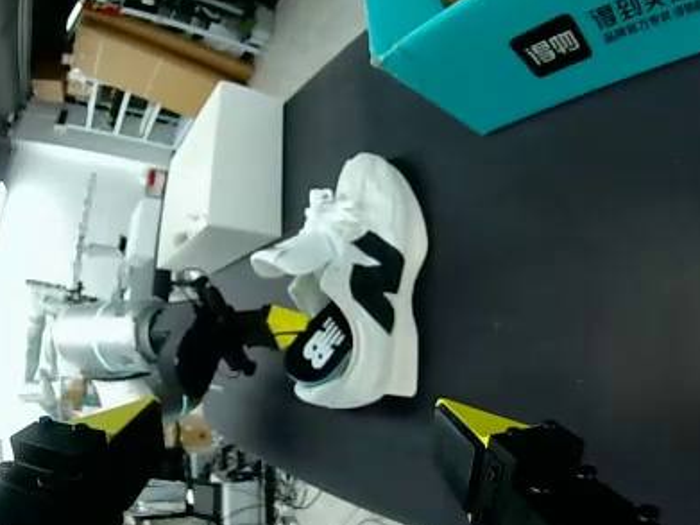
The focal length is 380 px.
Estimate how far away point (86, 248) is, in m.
3.913
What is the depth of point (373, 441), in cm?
41.6
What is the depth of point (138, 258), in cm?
188.3
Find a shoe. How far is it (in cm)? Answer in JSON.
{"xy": [358, 251], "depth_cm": 38.0}
